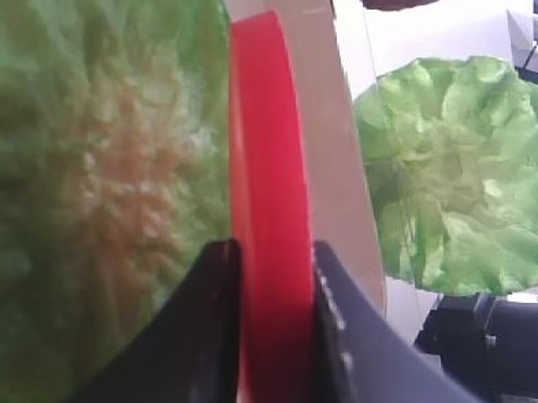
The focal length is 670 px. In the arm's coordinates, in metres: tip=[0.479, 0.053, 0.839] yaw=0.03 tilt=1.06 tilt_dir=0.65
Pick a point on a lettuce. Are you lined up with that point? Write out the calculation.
Lettuce: at (486, 176)
Where the gripper would land if lowered straight down: (99, 263)
Gap right in the picture ≈ 0.200 m
Gap up in the picture ≈ 0.029 m
Picture right, in the arm's axes = (cos(yaw), sin(yaw)) = (cos(0.03), sin(0.03)) = (1.000, 0.030)
Picture up, in the arm's axes = (-sin(yaw), cos(yaw)) = (-0.030, 1.000)
Move = gap right · picture right + gap up · picture up = 0.200 · (1.000, 0.030) + 0.029 · (-0.030, 1.000) = (0.199, 0.035) m
Goal = tip + move = (0.479, 0.053) + (0.199, 0.035) = (0.678, 0.088) m
Length of the move = √(0.199² + 0.035²) = 0.202 m
Lined up (within 0.02 m)? 0.202 ≥ 0.02, so no
